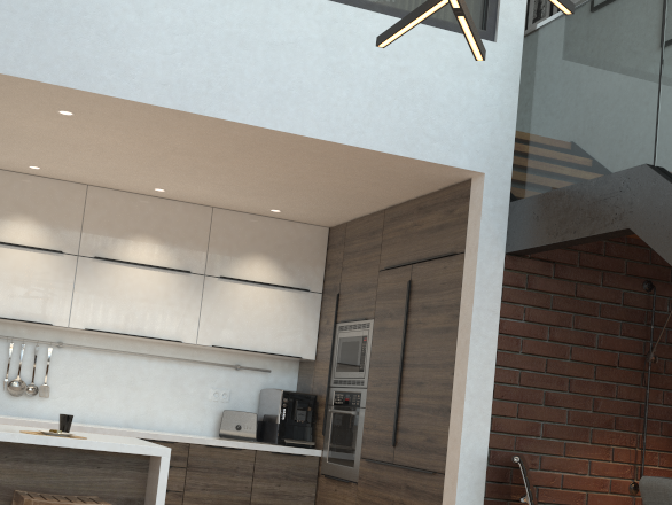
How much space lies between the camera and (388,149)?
16.8ft

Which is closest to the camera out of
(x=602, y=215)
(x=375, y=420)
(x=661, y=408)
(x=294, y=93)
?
(x=602, y=215)

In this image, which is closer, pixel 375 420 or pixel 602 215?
pixel 602 215

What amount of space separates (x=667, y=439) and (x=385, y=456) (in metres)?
1.53

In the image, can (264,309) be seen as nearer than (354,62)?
No

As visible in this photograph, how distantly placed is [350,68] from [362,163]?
1.74 ft

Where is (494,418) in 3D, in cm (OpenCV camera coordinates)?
(80, 84, 519)

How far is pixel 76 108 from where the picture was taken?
4.85 meters

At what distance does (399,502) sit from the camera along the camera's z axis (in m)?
5.59

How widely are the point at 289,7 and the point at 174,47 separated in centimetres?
63

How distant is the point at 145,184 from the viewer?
641cm

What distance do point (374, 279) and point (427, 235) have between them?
686 millimetres

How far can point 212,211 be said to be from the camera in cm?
691

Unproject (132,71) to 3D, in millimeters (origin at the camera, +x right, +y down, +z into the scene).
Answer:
(-936, -830, 4655)

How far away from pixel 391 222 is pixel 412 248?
14.9 inches

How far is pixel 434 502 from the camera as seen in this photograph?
525 centimetres

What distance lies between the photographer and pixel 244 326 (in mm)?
6903

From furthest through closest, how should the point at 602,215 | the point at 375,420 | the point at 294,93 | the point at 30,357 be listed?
1. the point at 30,357
2. the point at 375,420
3. the point at 294,93
4. the point at 602,215

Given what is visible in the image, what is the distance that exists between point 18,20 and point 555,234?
8.75 ft

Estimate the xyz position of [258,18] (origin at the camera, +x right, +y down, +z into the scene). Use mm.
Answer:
(-375, -1122, 4926)

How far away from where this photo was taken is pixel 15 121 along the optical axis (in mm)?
5191

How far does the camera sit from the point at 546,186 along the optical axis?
16.9ft

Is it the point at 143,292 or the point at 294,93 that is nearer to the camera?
the point at 294,93
